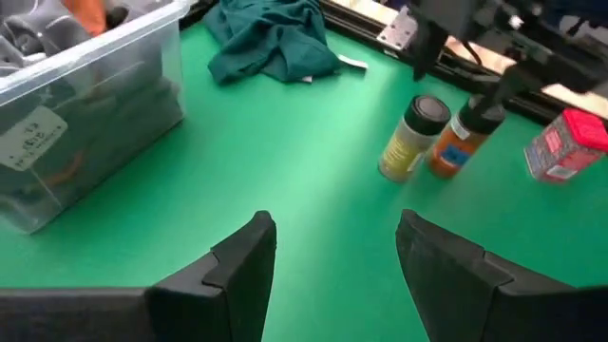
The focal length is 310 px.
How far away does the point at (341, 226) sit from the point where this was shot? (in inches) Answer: Around 13.5 in
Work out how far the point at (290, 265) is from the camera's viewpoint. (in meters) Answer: Around 0.307 m
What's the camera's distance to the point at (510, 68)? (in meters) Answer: Around 0.234 m
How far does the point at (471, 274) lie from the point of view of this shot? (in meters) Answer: Around 0.063 m
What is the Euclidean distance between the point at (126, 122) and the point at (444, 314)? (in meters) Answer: Around 0.334 m
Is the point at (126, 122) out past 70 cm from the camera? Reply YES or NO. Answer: NO
